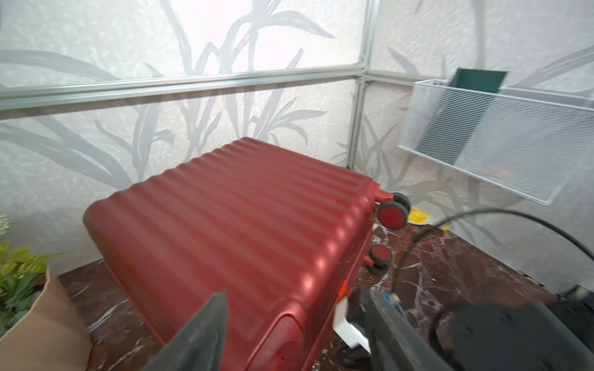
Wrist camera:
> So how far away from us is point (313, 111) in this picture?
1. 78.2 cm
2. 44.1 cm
1. 78.2 cm
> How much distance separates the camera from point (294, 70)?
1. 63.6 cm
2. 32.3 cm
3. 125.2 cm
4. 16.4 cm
1. 63.6 cm
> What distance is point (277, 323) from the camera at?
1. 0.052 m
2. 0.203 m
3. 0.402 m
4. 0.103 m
2. 0.203 m
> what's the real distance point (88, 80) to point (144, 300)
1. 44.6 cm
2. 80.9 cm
1. 44.6 cm
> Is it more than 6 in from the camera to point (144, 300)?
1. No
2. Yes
2. Yes
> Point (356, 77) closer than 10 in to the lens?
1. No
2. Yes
1. No
